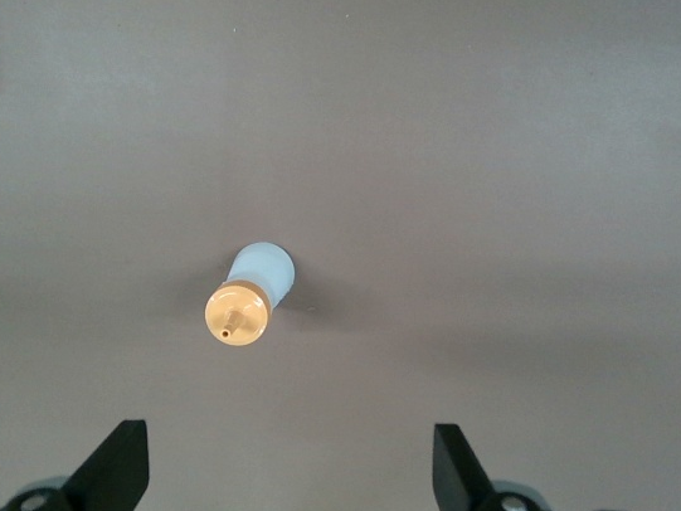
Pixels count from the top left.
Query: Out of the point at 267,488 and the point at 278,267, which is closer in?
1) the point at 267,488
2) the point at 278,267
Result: 2)
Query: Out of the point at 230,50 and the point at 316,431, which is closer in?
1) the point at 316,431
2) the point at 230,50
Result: 2)
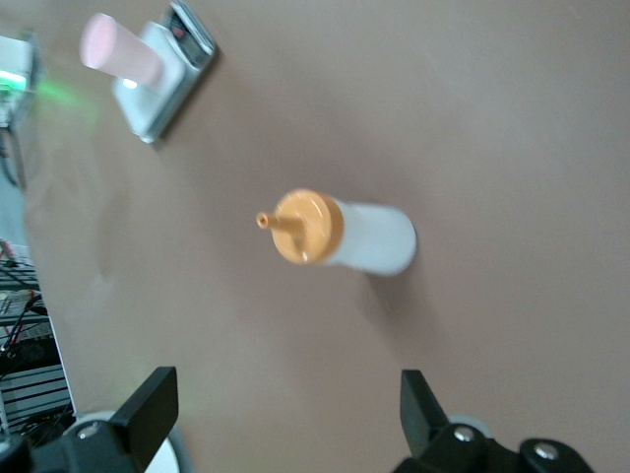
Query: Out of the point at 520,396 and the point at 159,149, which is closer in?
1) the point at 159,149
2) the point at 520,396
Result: 2)
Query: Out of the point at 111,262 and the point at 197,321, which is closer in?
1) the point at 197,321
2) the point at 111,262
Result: 1)
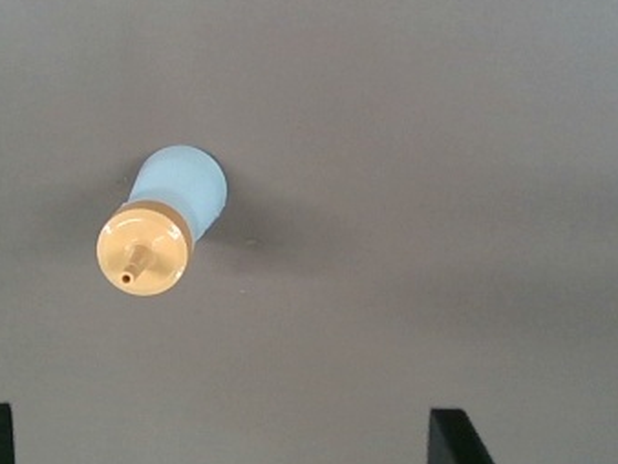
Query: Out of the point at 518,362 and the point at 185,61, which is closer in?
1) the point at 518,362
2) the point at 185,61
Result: 2)
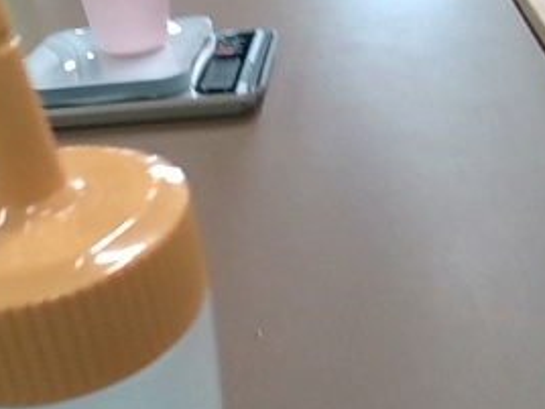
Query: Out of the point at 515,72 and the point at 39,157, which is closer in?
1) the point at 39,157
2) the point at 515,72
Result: 1)
